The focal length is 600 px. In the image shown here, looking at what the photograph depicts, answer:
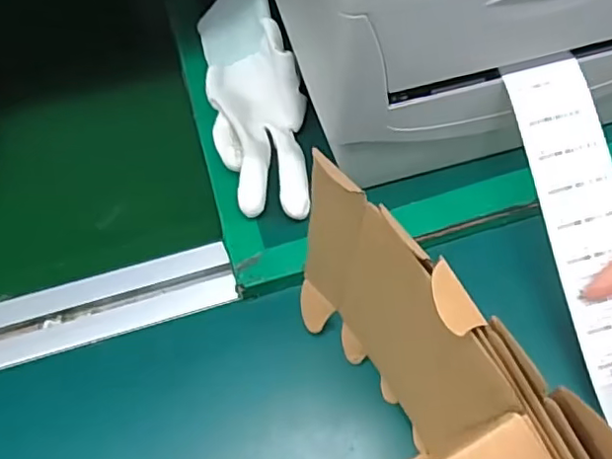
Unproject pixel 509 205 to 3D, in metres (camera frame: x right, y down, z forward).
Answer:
(0.123, -0.014, 0.352)

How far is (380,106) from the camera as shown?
28.8 cm

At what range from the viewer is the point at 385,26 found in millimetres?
250

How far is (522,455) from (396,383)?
0.449 feet

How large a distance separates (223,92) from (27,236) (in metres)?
0.23

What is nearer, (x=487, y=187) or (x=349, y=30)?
(x=349, y=30)

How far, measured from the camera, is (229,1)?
1.306 feet

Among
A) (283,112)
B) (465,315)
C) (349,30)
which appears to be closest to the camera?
(465,315)

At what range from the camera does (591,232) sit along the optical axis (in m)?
0.29

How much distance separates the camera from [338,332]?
323 millimetres

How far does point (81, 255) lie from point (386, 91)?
37.9 centimetres

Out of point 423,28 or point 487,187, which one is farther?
point 487,187

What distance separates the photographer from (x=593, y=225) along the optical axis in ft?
0.97

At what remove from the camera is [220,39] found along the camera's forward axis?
0.40 metres

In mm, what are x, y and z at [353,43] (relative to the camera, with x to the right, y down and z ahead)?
(21, -80, 255)

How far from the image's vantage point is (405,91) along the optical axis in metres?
0.30

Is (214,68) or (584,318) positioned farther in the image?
(214,68)

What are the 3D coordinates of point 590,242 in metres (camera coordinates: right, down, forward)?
(0.144, 0.006, 0.295)

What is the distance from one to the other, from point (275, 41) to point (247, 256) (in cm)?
12.9

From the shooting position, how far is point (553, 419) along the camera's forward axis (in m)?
0.17

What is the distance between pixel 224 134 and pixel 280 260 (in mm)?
84

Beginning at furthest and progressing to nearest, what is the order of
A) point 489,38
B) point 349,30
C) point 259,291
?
point 259,291 > point 489,38 > point 349,30

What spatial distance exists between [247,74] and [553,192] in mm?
203
